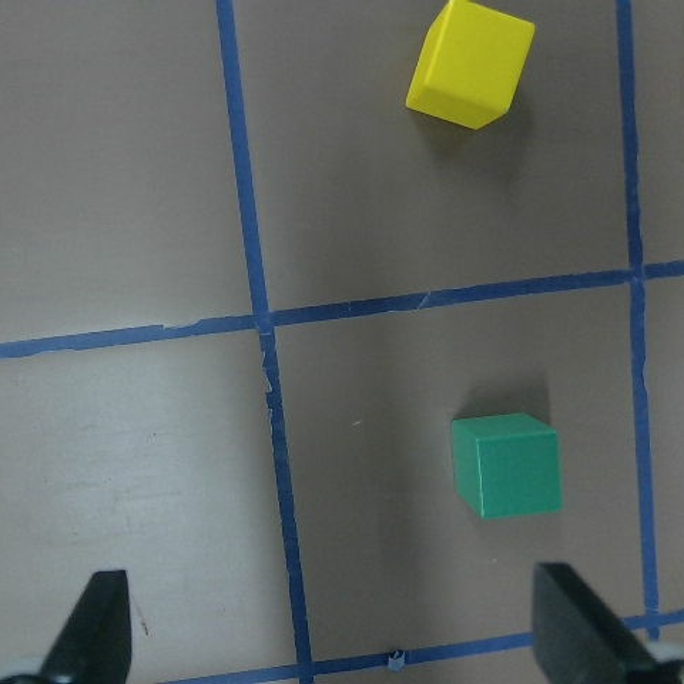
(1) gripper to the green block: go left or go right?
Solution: right
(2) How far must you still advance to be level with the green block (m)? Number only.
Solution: 0.227
